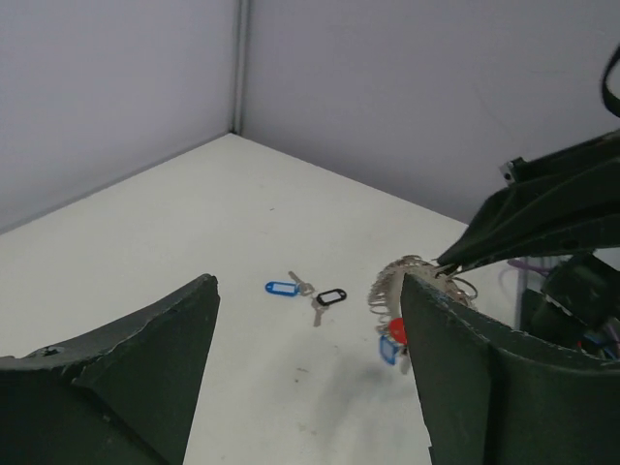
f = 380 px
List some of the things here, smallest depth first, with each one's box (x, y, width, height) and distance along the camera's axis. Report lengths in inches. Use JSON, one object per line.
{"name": "key with black tag", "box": [311, 298, 18, 29], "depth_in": 20.7}
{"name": "key with blue tag", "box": [264, 281, 35, 16], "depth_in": 21.3}

